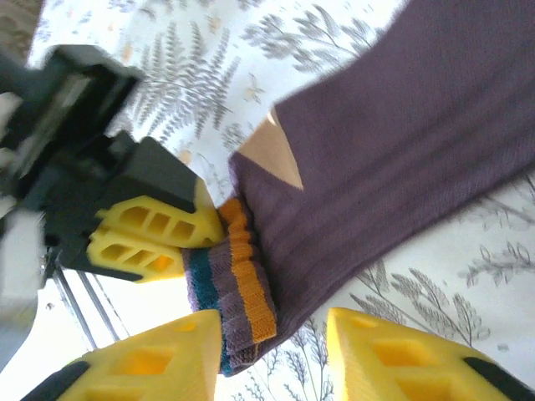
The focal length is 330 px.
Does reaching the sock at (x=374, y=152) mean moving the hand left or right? That's right.
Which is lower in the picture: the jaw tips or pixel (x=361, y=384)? Pixel (x=361, y=384) is lower in the picture.
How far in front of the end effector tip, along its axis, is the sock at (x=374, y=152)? 76 mm ahead.
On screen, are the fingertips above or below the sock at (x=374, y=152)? In the camera image, the fingertips are below the sock at (x=374, y=152).
